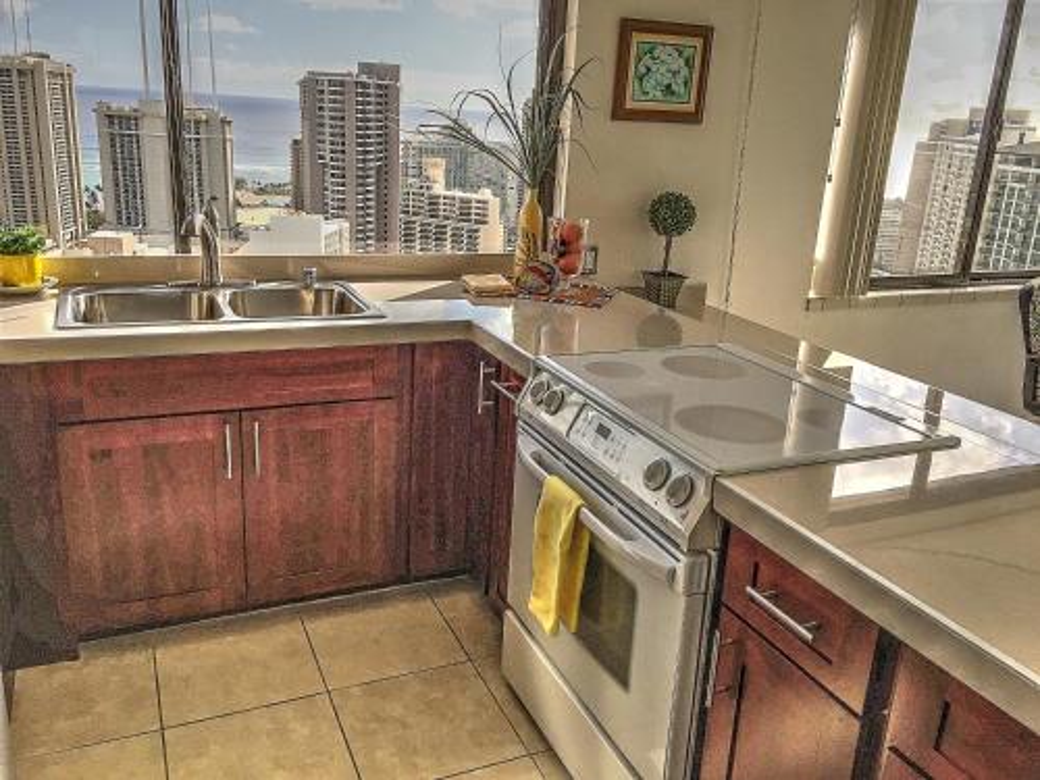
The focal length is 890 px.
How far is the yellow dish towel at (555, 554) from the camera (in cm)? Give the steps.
Edges: (561, 479), (553, 634)
Physical size ≈ 33.0 cm
Apparent size = √((561 - 553)² + (634 - 479)²) = 155 px
Depth = focal length · physical size / apparent size = 890 · 33.0 / 155 = 189.5 cm
